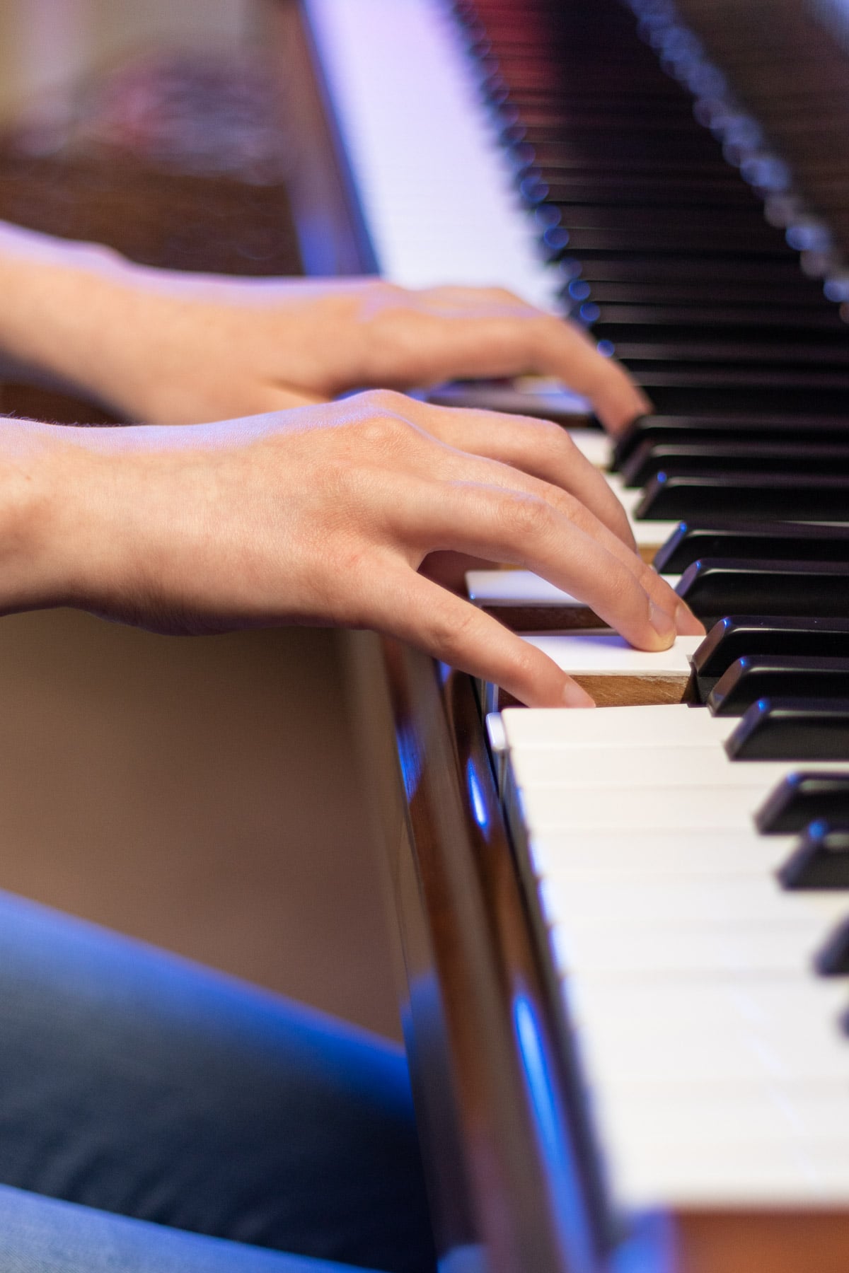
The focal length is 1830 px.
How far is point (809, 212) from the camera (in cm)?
59.6
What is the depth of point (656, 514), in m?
0.466
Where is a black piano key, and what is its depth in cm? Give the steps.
Location: (704, 293)
Edges: (567, 288), (834, 305)
Apparent size = √((834 − 567)² + (305 − 288)²) = 268 px
Actual size ≈ 8.1 cm
Distance from the camera = focal length × actual size ÷ apparent size = 1830 × 8.1 ÷ 268 = 55.3 cm
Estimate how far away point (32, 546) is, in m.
0.408
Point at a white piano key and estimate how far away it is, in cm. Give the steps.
Location: (686, 948)
Edges: (554, 951), (821, 943)
Apparent size = √((821 − 554)² + (951 − 943)²) = 267 px
Actual size ≈ 4.7 cm
Distance from the camera = focal length × actual size ÷ apparent size = 1830 × 4.7 ÷ 267 = 32.2 cm
